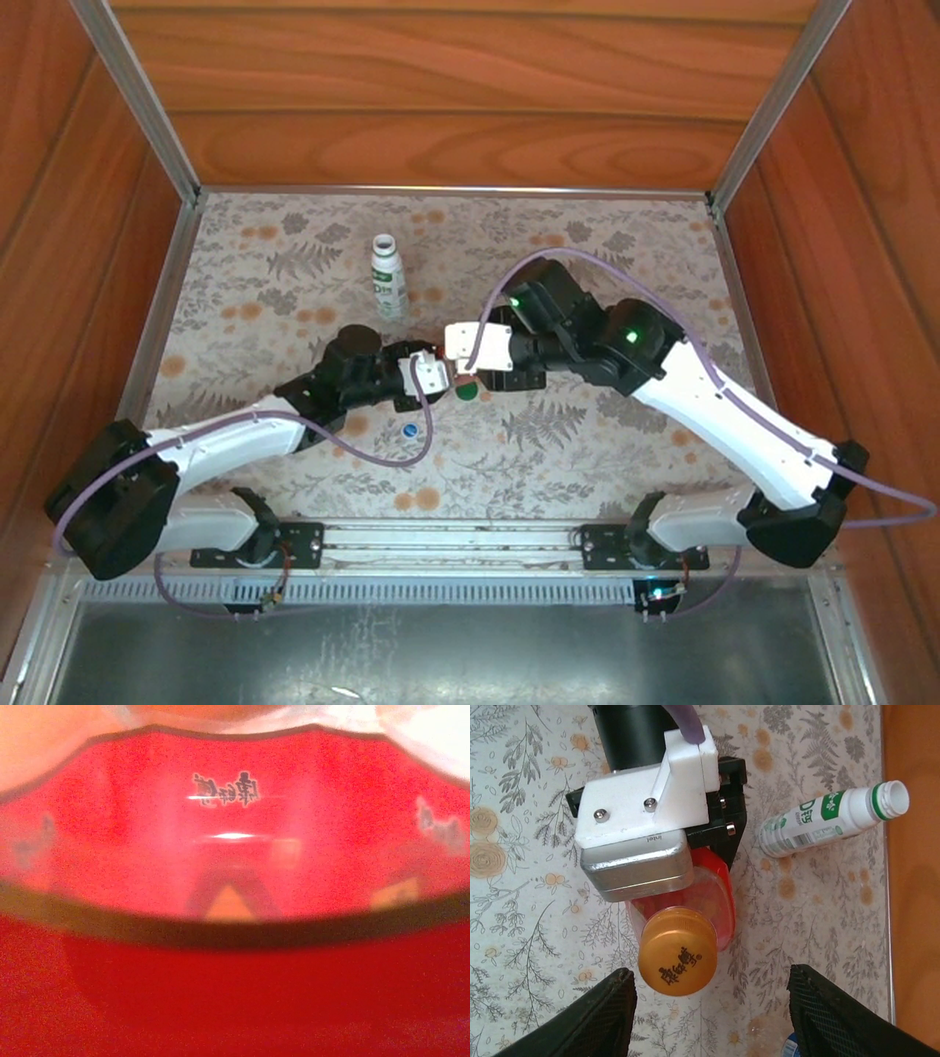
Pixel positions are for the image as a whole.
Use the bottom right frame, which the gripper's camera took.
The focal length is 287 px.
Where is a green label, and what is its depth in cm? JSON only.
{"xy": [831, 806], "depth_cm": 32.7}
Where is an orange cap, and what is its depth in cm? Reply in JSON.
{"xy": [677, 960], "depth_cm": 10.4}
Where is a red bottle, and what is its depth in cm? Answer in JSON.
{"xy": [716, 898], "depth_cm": 14.3}
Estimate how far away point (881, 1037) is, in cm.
5.2
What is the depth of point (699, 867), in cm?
14.3
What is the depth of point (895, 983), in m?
0.59
